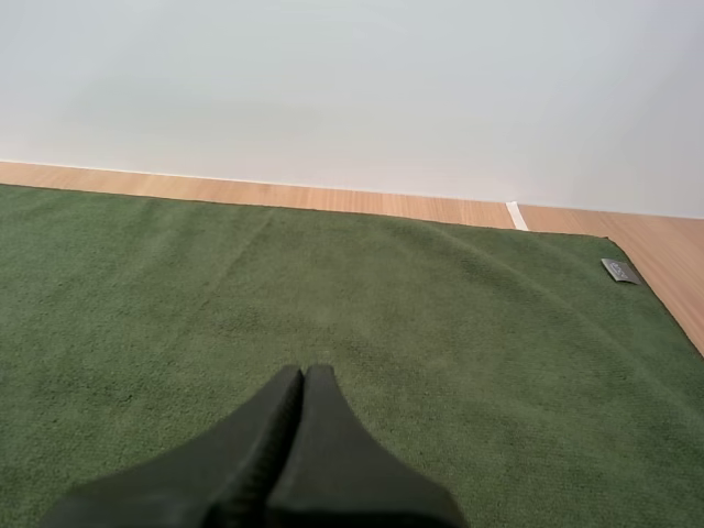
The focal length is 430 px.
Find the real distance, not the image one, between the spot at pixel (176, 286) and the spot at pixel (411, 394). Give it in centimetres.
19

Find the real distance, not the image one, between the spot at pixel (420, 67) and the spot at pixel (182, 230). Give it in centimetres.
27

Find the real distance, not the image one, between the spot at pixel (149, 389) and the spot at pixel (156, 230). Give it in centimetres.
18

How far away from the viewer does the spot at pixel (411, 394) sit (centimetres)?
26

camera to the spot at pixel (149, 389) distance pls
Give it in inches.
10

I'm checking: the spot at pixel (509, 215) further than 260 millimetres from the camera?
Yes

